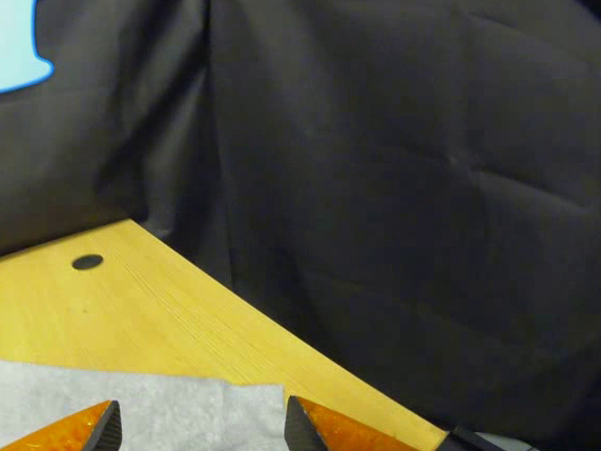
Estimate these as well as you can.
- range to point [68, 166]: 52.8 centimetres
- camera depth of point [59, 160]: 50.8 centimetres
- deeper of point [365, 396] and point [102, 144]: Point [102, 144]
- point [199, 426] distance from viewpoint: 22.6 centimetres
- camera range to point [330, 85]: 66.6 centimetres
